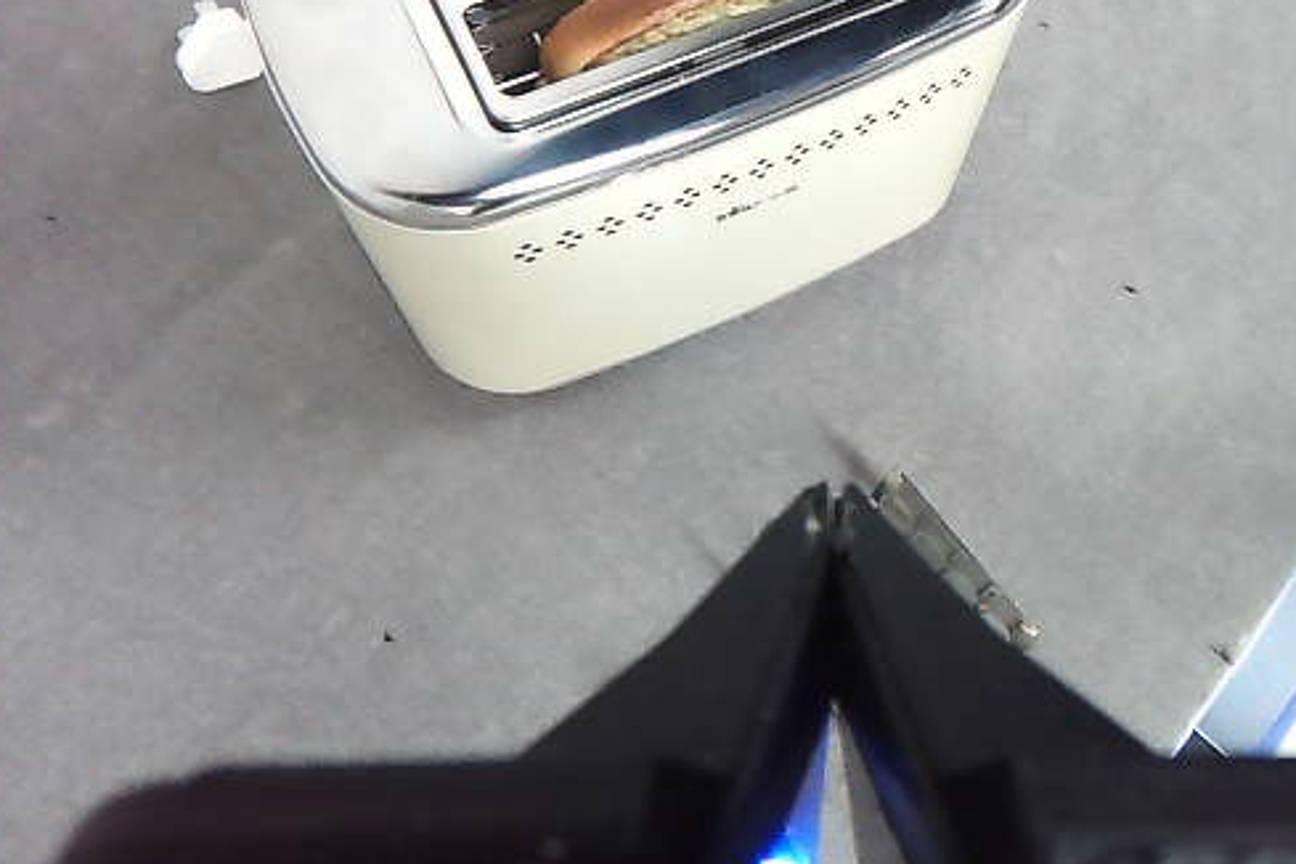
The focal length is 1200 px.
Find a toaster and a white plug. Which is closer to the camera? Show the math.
Toaster: at (555, 229), depth ~ 36.6 cm
White plug: at (218, 54), depth ~ 54.5 cm
Compare the depths: 36.6 < 54.5
Closer to the camera: toaster
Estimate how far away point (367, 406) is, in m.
0.50
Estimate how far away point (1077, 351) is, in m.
0.54
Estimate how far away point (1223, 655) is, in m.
0.49
